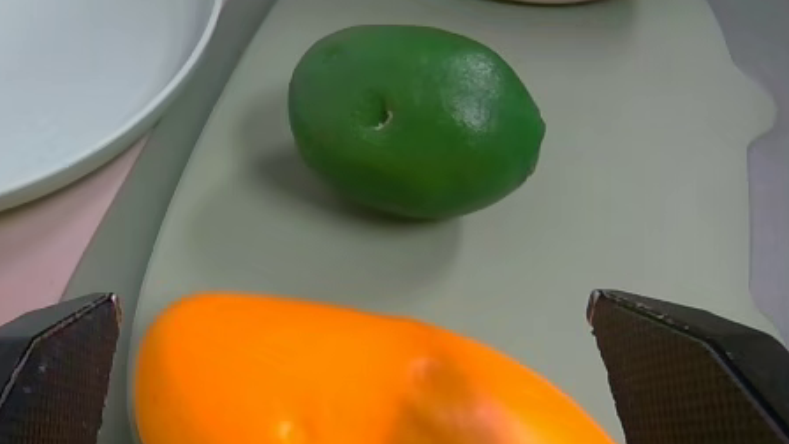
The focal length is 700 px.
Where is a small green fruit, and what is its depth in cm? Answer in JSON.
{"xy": [412, 118], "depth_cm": 16.5}
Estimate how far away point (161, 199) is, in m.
0.208
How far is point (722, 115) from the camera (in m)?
0.219
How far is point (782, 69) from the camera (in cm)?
23.4
